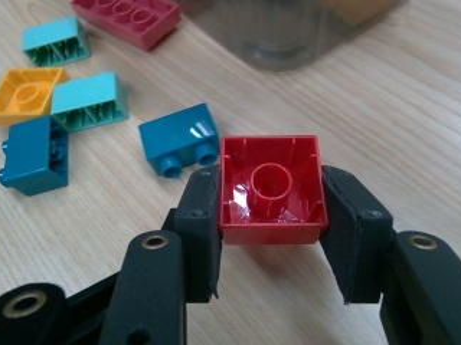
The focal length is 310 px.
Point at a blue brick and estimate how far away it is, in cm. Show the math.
Location: (180, 140)
Endpoints: (146, 154), (216, 131)
Size in pixels = √((216 − 146)² + (154 − 131)²) = 74 px
Real size ≈ 3.0 cm
Depth = focal length × real size ÷ size in pixels = 310 × 3.0 ÷ 74 = 12.6 cm
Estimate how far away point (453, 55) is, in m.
0.161
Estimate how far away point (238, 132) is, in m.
0.148
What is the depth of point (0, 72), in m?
0.186
